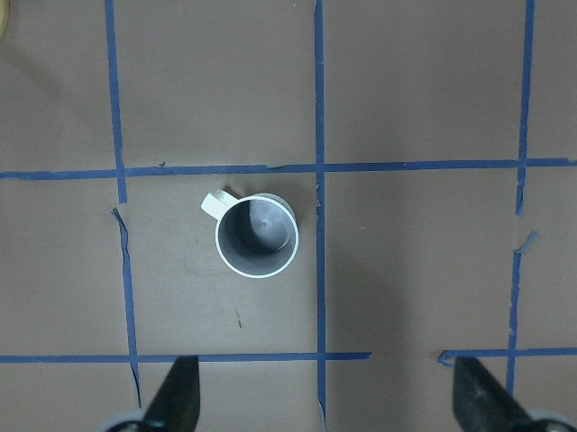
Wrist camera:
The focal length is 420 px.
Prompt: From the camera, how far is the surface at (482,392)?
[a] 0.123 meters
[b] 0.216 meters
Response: a

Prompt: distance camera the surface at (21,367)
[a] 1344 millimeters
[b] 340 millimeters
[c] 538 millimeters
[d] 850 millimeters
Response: c

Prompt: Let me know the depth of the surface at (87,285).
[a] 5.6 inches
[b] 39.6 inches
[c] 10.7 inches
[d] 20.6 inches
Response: d

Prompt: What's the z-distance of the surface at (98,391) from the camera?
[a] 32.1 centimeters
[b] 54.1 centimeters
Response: b

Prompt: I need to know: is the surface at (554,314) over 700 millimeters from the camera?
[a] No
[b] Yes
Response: a

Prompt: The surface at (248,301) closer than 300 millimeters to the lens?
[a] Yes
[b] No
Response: b

